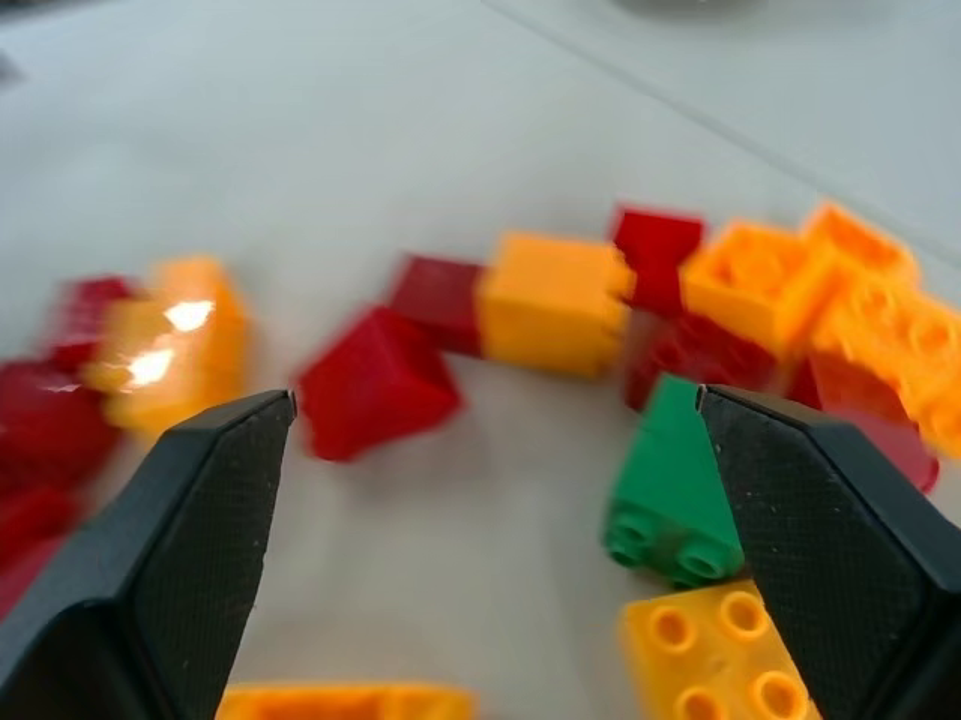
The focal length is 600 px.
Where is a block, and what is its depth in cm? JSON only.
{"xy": [379, 386], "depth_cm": 15.4}
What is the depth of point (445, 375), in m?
0.173
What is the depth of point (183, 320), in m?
0.170
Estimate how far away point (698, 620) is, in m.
0.114
